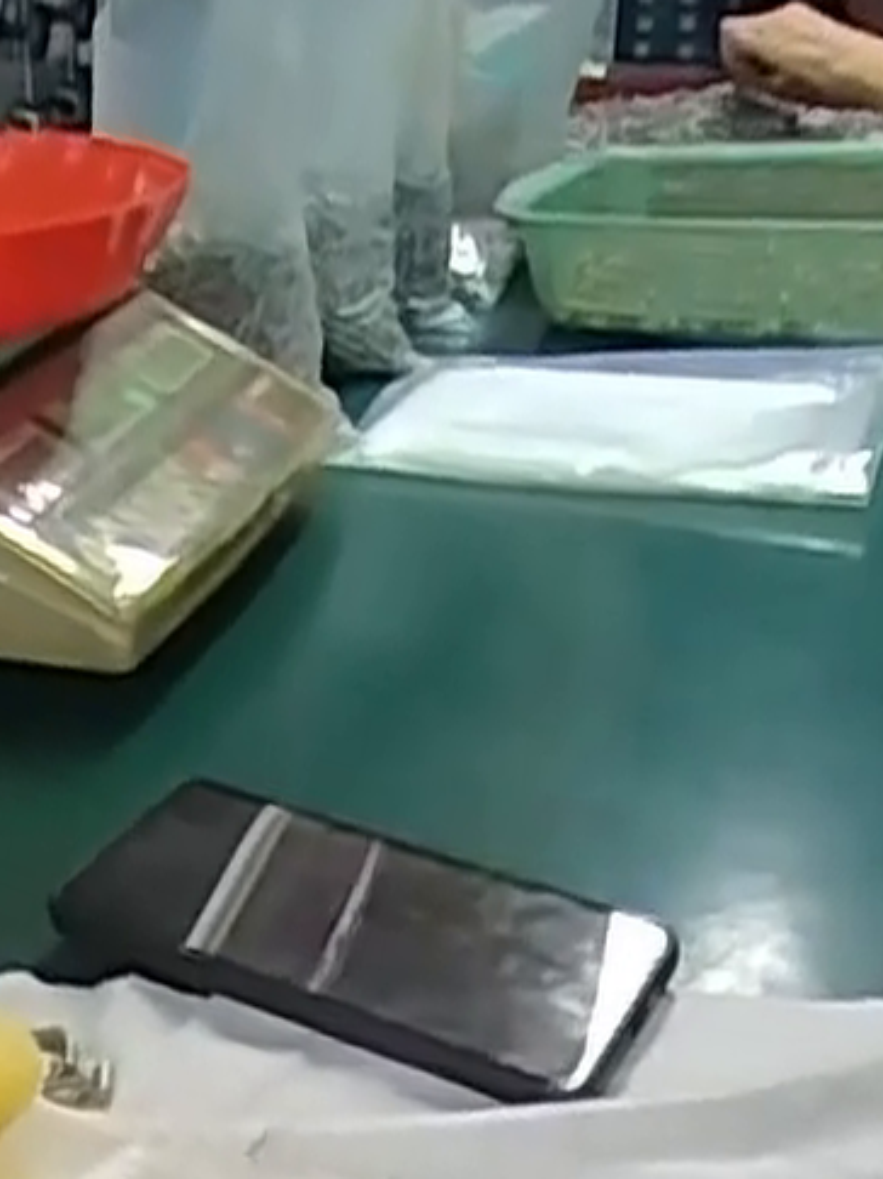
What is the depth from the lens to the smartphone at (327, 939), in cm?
51.5
